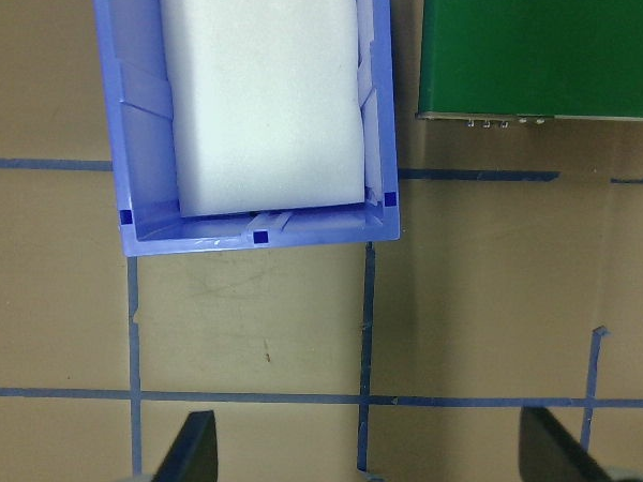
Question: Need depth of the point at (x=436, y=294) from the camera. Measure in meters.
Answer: approx. 0.506 m

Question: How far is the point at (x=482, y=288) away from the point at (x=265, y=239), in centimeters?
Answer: approx. 25.8 cm

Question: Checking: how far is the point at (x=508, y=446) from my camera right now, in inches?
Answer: approx. 21.0 in

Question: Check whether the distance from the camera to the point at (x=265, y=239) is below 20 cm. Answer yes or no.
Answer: no

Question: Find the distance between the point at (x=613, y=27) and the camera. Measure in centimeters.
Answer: approx. 39.8 cm

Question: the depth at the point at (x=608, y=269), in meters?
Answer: approx. 0.500 m

